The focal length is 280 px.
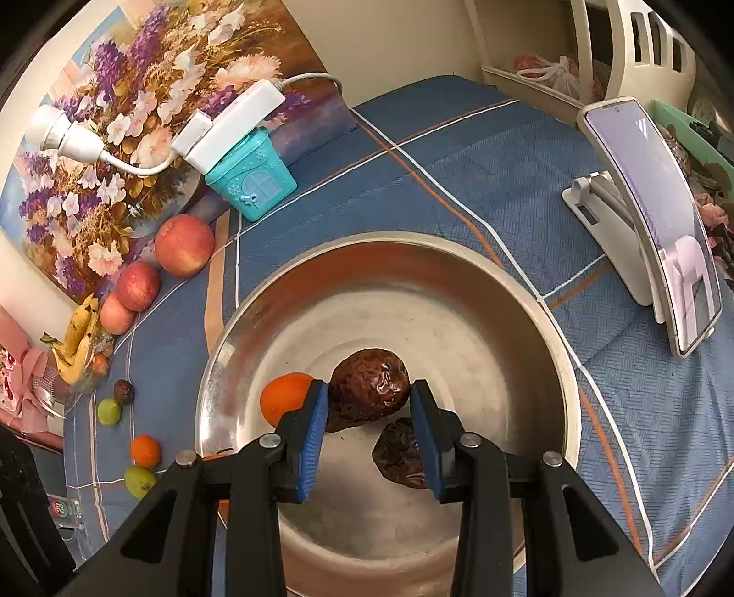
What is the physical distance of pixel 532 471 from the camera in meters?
0.064

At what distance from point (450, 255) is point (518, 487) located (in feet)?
0.394

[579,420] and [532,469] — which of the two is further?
[579,420]

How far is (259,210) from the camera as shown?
28.2 cm

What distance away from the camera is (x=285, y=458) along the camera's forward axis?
0.073 m

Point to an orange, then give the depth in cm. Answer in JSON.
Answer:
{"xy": [285, 396], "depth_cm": 14.4}

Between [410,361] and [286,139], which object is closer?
[410,361]

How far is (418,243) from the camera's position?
0.159 meters

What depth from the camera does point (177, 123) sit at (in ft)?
0.742

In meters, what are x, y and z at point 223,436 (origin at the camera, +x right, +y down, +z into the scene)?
(-0.102, 0.087, 0.171)

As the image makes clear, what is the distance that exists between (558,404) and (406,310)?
10.6 cm

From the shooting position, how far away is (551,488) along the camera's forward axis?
0.052 metres

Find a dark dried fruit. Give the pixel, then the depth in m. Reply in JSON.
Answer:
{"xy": [369, 388], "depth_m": 0.114}

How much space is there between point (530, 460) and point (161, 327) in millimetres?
374

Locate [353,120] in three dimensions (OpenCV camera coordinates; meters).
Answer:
(-0.016, -0.251, 0.299)

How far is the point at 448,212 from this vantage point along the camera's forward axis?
0.197 metres

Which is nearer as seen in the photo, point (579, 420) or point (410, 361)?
point (579, 420)

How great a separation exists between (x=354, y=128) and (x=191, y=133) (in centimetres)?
20.5

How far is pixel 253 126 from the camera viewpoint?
21.6 cm

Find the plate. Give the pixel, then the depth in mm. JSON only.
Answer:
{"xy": [459, 285], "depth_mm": 153}

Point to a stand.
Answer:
(614, 243)
